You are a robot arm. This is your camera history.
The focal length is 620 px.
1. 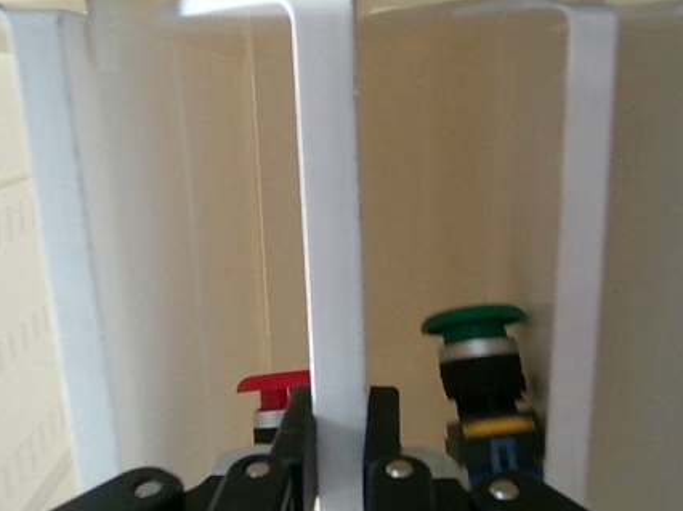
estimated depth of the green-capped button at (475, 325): 21.6 cm
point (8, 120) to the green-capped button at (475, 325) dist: 19.3 cm
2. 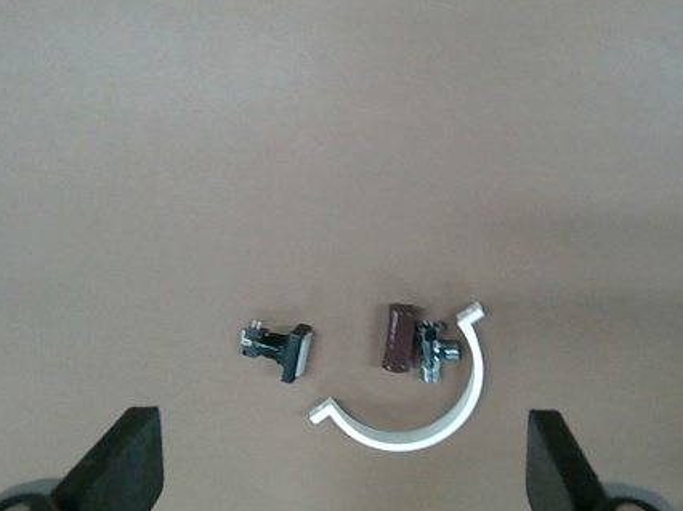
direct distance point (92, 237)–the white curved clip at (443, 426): 38.9 cm
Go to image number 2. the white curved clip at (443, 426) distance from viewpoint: 61.8 cm
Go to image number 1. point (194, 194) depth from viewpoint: 22.2 cm
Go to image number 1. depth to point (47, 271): 15.9 cm
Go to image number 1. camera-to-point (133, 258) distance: 18.0 cm
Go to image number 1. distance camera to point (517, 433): 20.0 cm
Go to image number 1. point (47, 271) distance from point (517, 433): 14.6 cm
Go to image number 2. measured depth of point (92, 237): 61.9 cm
